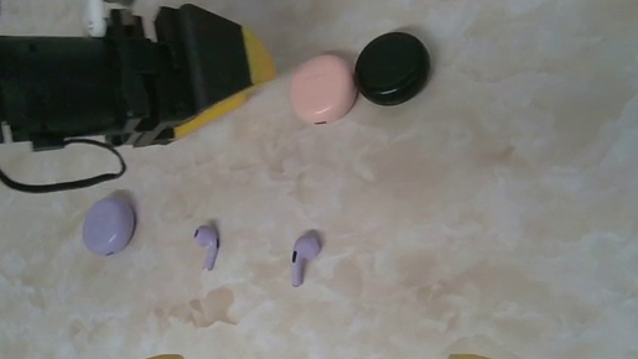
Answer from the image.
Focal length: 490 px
Query: How wide is the pale pink round case at 322,93, so I know how far to open the claw?
Result: 4.5 centimetres.
